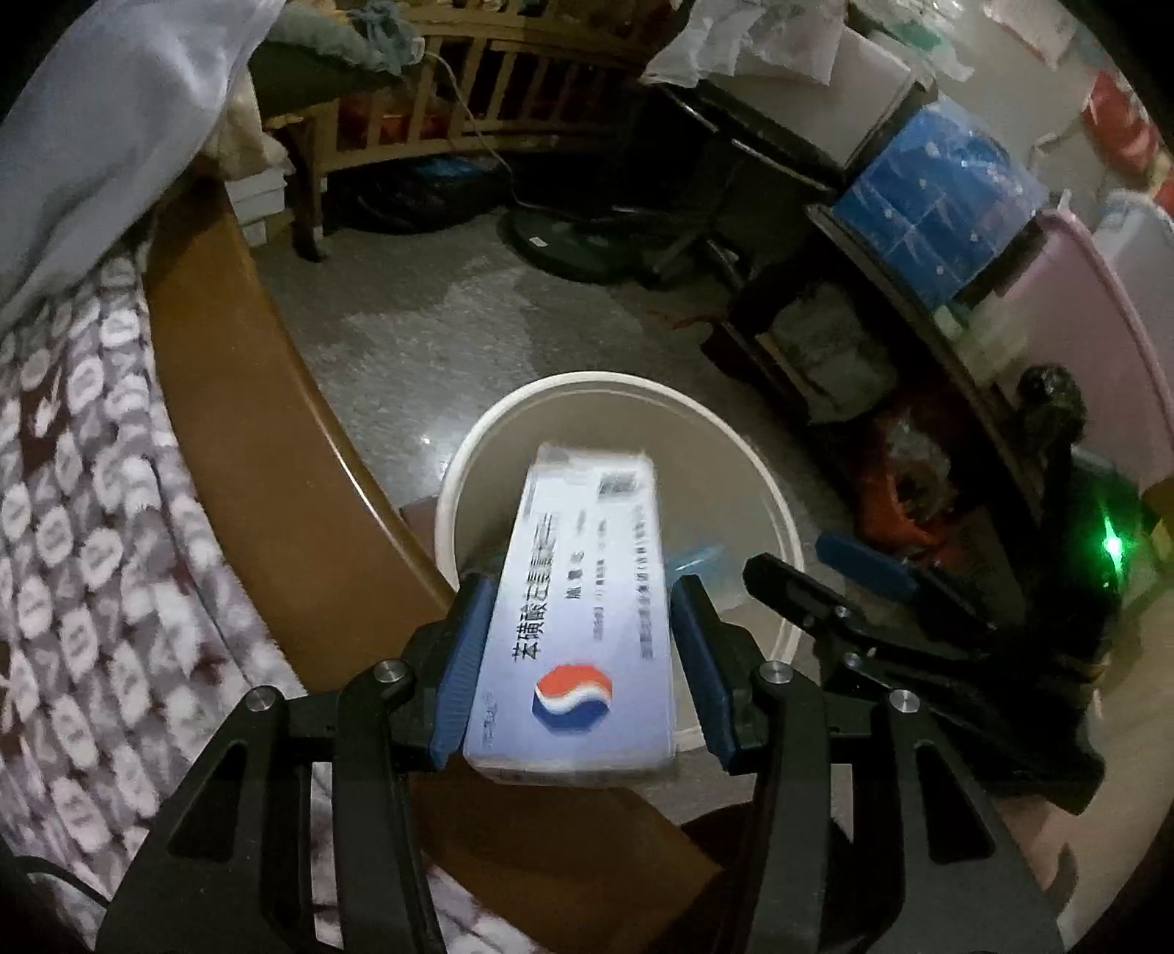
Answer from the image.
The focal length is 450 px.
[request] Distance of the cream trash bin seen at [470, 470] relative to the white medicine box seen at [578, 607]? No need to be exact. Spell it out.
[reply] one hundred eighty-seven millimetres
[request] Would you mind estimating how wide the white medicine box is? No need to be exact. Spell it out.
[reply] forty-four millimetres
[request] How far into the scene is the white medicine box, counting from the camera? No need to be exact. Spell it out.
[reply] one hundred nine millimetres
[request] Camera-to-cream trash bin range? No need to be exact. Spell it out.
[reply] two hundred seventy-nine millimetres
